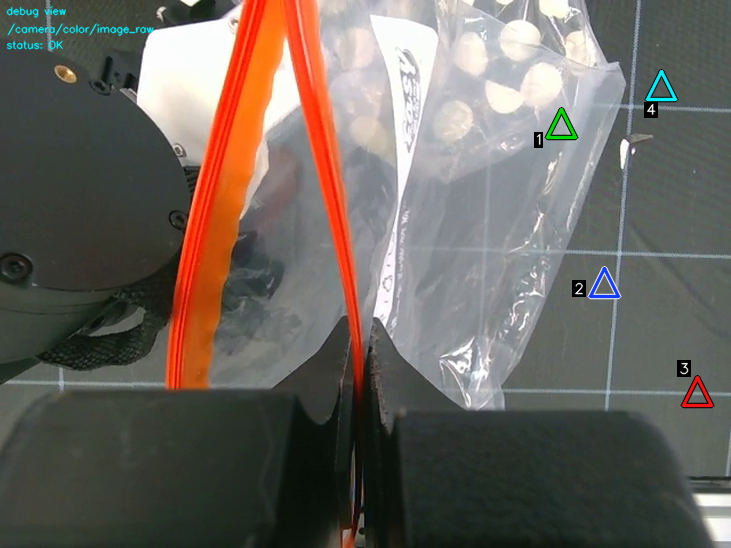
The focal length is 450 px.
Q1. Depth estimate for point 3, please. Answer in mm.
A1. About 349 mm.

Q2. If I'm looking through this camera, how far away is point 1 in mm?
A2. Approximately 322 mm.

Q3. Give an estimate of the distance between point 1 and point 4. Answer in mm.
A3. 83 mm

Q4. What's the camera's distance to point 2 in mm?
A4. Looks like 339 mm.

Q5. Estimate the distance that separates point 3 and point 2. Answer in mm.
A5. Somewhere around 117 mm.

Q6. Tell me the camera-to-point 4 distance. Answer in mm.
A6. Maybe 327 mm.

